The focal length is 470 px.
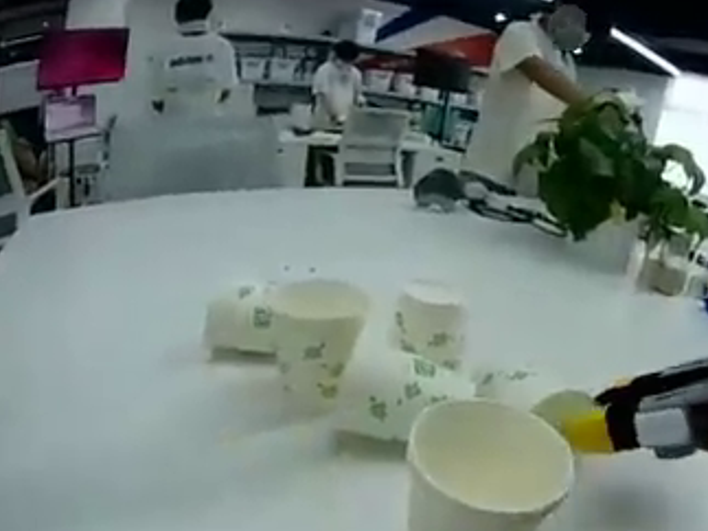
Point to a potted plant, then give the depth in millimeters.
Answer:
(606,167), 715 millimeters

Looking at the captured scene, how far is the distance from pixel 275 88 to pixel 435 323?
17.182ft

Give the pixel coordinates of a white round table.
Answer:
(33, 477)

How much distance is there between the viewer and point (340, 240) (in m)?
0.777

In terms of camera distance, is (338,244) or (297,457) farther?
(338,244)

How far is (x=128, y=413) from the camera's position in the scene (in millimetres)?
316

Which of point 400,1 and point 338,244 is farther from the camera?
point 400,1

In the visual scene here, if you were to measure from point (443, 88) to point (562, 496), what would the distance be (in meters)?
4.538

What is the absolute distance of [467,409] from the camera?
207 mm

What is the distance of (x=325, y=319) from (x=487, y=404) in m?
0.128

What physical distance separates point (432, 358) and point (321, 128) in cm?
399.8

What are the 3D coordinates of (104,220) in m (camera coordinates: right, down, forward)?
(-0.508, -0.115, 0.845)

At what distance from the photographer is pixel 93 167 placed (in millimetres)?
3461

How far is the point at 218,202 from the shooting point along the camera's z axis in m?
1.002

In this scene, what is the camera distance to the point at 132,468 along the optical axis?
0.263 m

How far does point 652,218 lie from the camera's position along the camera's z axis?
751mm

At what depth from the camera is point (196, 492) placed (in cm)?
25.0

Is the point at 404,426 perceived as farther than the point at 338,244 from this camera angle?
No

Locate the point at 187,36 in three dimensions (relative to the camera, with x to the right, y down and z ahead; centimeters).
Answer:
(-89.1, -120.9, 208.5)
